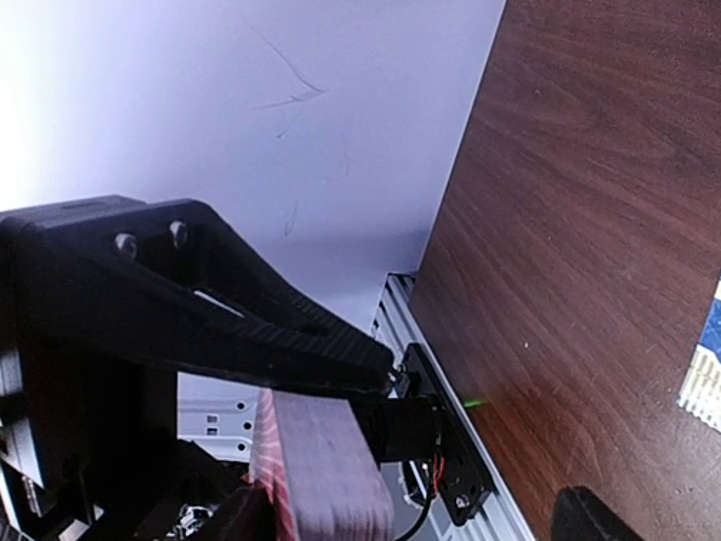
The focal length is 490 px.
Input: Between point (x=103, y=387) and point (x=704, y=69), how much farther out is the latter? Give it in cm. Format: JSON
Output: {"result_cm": 8.5}
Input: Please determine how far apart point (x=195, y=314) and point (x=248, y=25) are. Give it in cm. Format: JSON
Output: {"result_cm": 42.8}
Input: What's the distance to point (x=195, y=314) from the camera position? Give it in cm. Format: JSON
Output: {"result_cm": 9.0}
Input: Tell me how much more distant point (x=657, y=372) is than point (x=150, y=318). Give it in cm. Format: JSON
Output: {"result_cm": 14.1}
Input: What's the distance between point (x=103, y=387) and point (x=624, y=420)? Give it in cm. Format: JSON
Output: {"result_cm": 26.7}
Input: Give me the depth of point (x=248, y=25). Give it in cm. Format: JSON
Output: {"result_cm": 42.9}
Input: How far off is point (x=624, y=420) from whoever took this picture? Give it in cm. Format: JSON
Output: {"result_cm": 24.9}
